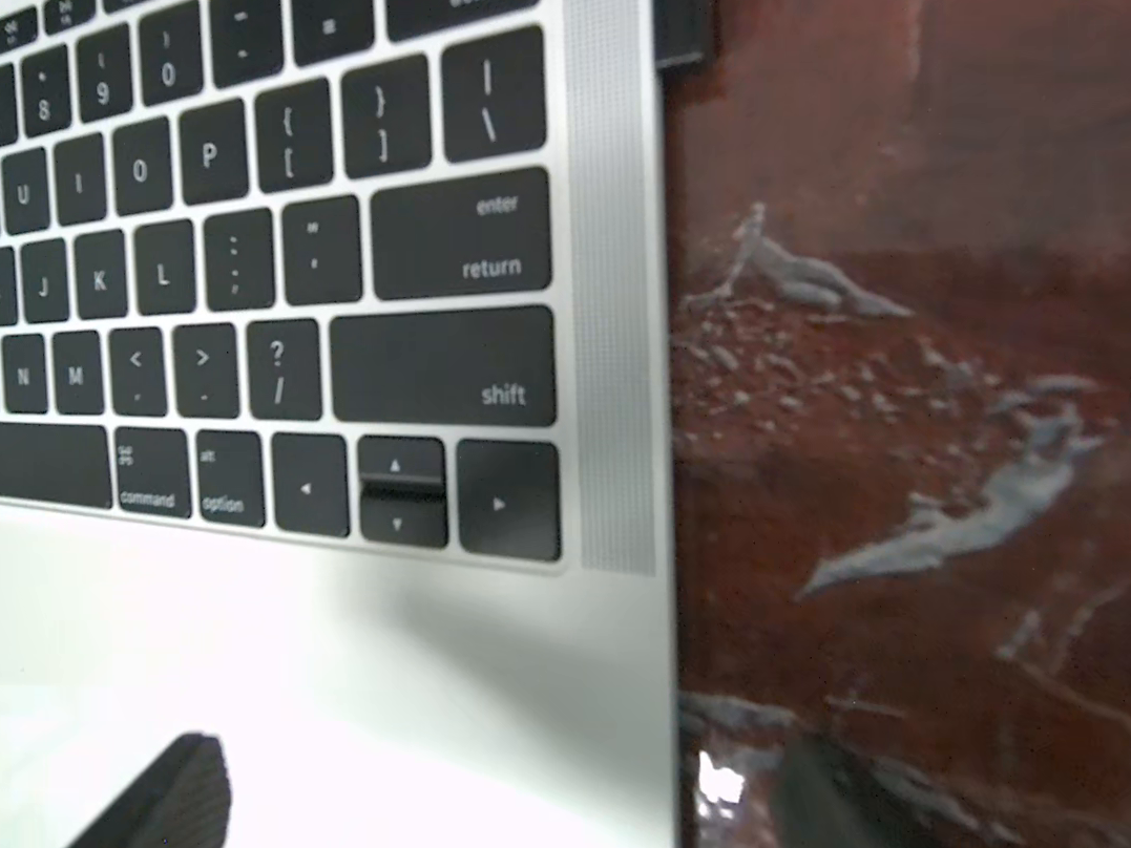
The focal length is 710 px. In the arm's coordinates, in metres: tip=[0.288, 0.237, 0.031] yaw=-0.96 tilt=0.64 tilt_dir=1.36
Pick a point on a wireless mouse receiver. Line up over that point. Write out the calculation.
Wireless mouse receiver: pixel (683, 14)
Where the gripper would land: (539, 727)
Gap right in the image ≈ 0.021 m
Gap up in the image ≈ 0.094 m
Image right, in the arm's axes = (cos(yaw), sin(yaw)) = (cos(-0.96), sin(-0.96)) = (0.574, -0.819)
Image up, in the arm's axes = (-sin(yaw), cos(yaw)) = (0.819, 0.574)
Move = gap right × image right + gap up × image up = 0.021 × (0.574, -0.819) + 0.094 × (0.819, 0.574) = (0.089, 0.037) m
Target = tip + move = (0.288, 0.237) + (0.089, 0.037) = (0.377, 0.274) m
Length of the move = √(0.089² + 0.037²) = 0.096 m
Lined up before moving (within 0.02 m)? 0.096 ≥ 0.02, so no
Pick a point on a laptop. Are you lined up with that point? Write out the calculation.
Laptop: pixel (435, 652)
Where the gripper would land: (539, 727)
Gap right in the image ≈ -0.018 m
Gap up in the image ≈ 0.007 m
Image right, in the arm's axes = (cos(yaw), sin(yaw)) = (cos(-0.96), sin(-0.96)) = (0.574, -0.819)
Image up, in the arm's axes = (-sin(yaw), cos(yaw)) = (0.819, 0.574)
Move = gap right × image right + gap up × image up = -0.018 × (0.574, -0.819) + 0.007 × (0.819, 0.574) = (-0.005, 0.019) m
Target = tip + move = (0.288, 0.237) + (-0.005, 0.019) = (0.283, 0.256) m
Length of the move = √((-0.005)² + 0.019²) = 0.01965 m
Lined up (within 0.02 m)? 0.01965 < 0.02, so yes
